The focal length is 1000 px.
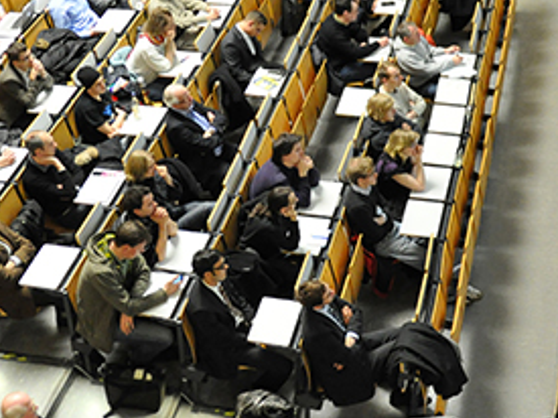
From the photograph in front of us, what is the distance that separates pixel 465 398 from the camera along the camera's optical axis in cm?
611

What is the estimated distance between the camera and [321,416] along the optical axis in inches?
233

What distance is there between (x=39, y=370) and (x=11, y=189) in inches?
45.2

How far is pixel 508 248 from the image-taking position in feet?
23.5

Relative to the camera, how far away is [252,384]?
19.1ft

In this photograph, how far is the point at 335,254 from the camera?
6036 mm

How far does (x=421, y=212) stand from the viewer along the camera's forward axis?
6.47 meters

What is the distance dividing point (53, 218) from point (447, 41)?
4.54 metres

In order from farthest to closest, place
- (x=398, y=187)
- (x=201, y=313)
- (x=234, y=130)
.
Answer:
(x=234, y=130) → (x=398, y=187) → (x=201, y=313)

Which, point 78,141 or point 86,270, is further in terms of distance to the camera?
point 78,141

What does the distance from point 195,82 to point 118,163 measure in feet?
3.71

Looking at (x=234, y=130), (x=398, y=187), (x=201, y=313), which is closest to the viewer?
(x=201, y=313)

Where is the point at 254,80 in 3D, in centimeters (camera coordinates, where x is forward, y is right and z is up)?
(785, -19, 101)

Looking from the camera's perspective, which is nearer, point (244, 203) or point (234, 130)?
point (244, 203)

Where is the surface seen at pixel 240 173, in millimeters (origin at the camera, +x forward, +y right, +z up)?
(6766, -259, 240)

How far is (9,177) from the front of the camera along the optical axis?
642 cm

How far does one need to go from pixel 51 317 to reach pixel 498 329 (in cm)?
287

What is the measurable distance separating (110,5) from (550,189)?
4.05 meters

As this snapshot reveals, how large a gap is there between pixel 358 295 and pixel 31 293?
2.10 m

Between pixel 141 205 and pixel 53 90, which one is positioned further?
pixel 53 90

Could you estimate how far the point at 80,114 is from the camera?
23.1ft

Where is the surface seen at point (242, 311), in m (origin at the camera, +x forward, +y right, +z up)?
(5.88, -0.21, -0.60)

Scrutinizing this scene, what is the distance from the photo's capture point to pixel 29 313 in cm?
609
